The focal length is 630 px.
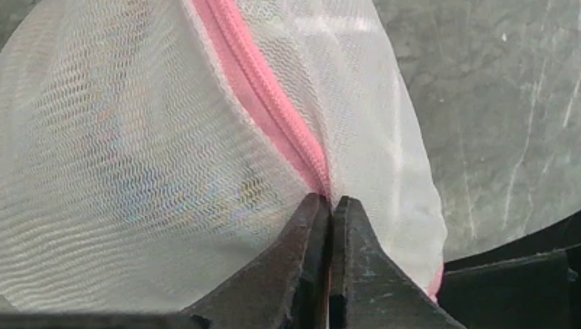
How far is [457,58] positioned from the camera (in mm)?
398

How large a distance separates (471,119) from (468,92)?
0.74 inches

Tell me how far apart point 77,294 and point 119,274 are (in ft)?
0.053

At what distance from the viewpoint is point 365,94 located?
0.544 ft

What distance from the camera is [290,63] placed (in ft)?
0.483

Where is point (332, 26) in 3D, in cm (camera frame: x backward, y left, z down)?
(-16.3, -1.1, -3.6)

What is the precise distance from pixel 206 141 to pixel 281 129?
17mm

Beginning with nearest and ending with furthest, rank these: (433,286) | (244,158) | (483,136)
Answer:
(244,158) → (433,286) → (483,136)

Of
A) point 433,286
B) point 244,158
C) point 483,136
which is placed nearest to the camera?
point 244,158

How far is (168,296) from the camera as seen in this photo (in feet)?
0.536

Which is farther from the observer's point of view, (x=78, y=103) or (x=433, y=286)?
(x=433, y=286)

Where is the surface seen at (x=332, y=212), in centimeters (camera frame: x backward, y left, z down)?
(-13.1, -0.9, 1.0)

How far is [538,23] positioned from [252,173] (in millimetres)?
377

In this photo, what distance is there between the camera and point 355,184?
15.4 cm

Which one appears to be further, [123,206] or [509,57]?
[509,57]

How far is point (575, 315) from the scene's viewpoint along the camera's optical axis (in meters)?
0.221

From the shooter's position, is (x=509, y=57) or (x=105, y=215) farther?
(x=509, y=57)

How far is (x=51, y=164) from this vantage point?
157mm

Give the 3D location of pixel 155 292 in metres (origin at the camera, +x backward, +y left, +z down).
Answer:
(-0.163, 0.033, 0.032)

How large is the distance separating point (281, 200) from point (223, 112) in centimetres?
2.3

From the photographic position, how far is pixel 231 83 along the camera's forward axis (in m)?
0.139

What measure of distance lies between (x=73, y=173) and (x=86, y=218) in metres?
0.011

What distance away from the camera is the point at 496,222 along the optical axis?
0.428m
